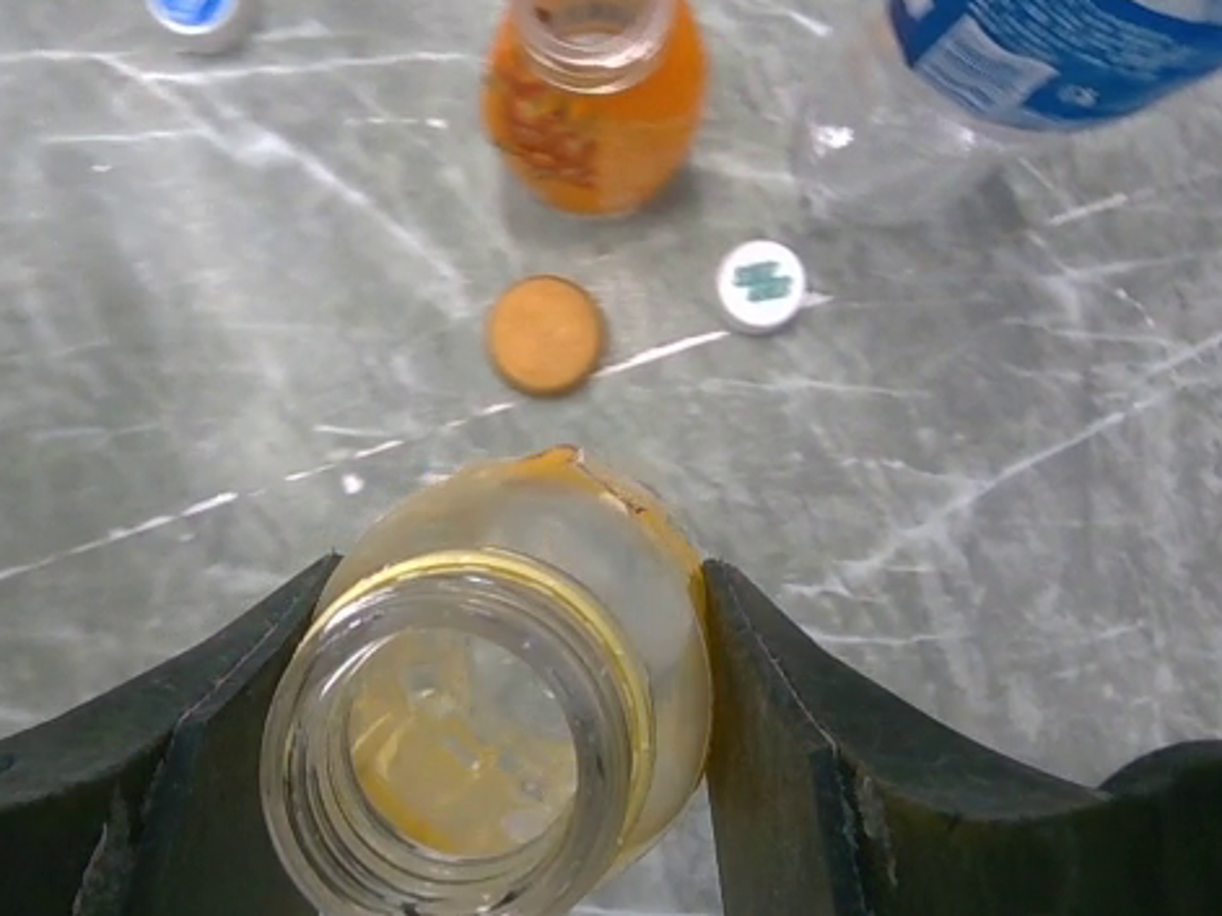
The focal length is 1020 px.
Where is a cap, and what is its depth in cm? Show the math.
Location: (758, 278)
Endpoints: (761, 242), (761, 333)
Apparent span = 333 − 242 = 91 px
Real span ≈ 3.0 cm
Depth = focal length × real span / apparent span = 1020 × 3.0 / 91 = 33.6 cm
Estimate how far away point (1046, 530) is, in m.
0.34
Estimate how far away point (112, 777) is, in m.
0.07
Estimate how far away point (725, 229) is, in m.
0.35
